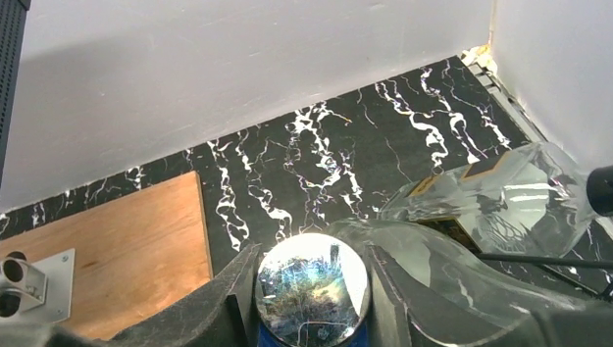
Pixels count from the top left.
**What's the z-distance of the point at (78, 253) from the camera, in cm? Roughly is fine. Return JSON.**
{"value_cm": 54}

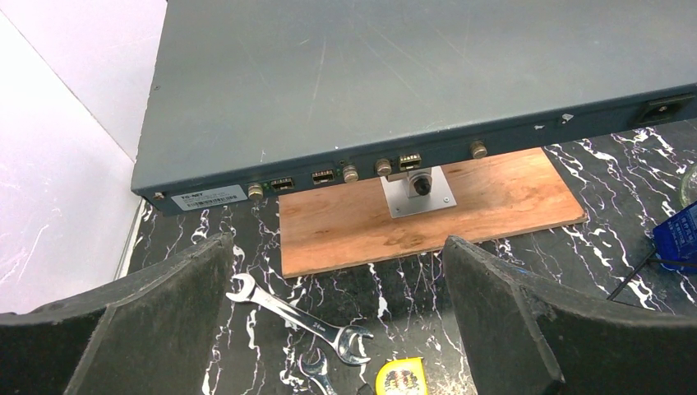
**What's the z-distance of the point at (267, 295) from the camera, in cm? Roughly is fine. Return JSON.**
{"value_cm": 50}

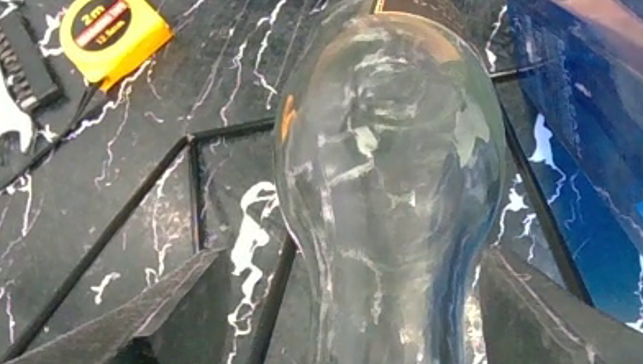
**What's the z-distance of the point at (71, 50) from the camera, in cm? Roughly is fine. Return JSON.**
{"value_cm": 43}

